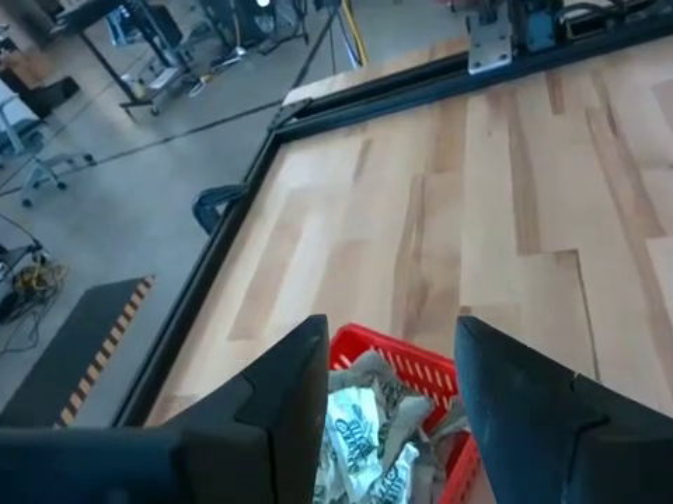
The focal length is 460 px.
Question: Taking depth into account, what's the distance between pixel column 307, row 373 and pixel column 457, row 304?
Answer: 28.4 centimetres

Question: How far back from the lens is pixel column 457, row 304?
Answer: 34.3 centimetres

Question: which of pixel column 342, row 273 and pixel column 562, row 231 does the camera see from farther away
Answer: pixel column 342, row 273

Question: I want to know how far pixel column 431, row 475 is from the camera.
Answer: 23.6 centimetres

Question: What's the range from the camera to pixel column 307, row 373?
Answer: 7.7 centimetres

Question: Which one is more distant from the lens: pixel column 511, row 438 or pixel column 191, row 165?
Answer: pixel column 191, row 165

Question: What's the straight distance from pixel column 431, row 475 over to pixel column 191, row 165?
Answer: 300.9 centimetres

